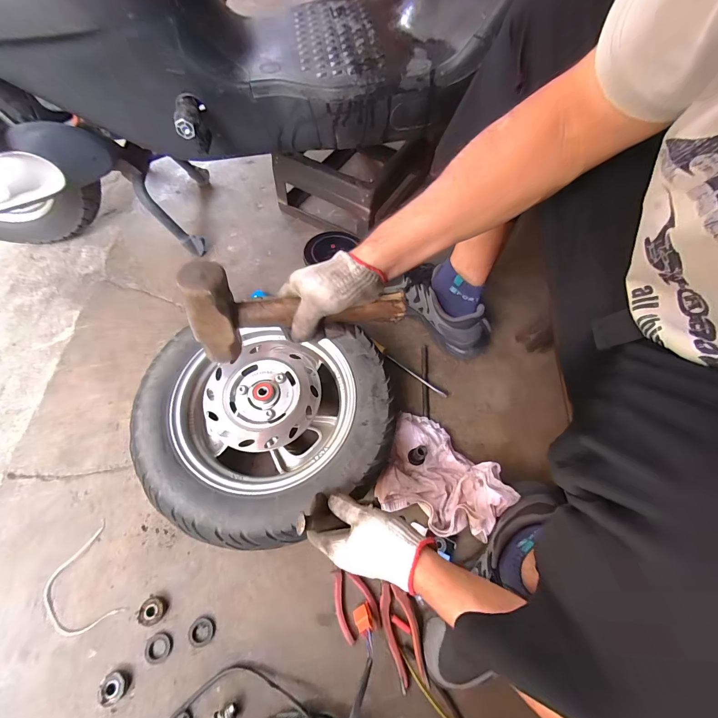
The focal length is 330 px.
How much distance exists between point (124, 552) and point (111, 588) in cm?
4.4

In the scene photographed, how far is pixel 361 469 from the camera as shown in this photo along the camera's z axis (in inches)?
18.18

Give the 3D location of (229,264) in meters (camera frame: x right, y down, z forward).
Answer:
(-0.293, -0.214, 0.753)

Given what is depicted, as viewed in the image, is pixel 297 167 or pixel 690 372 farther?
pixel 297 167

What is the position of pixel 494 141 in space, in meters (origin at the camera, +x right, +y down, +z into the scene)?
(0.126, -0.203, 0.310)

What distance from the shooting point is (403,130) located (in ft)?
1.797

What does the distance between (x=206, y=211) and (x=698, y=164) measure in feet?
3.013

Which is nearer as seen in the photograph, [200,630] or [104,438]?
[200,630]

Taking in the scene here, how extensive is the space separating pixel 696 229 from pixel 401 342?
0.477m

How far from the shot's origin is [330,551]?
36.7cm

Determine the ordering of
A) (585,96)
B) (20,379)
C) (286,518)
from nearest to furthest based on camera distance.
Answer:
(585,96)
(286,518)
(20,379)

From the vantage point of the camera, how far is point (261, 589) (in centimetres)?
47.5

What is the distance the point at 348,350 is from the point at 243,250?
1.403 ft

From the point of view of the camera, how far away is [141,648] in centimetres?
43.7

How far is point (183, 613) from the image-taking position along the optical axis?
1.496 ft

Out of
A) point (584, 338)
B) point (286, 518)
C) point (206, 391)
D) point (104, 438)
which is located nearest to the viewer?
point (584, 338)

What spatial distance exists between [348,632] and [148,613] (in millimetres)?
270

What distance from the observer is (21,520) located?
49.9 cm

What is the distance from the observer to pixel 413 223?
13.55 inches

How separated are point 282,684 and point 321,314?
0.474 meters

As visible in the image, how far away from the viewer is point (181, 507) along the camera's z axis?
0.428m

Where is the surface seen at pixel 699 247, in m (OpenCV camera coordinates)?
(0.220, -0.072, 0.215)

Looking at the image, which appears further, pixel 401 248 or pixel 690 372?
pixel 401 248
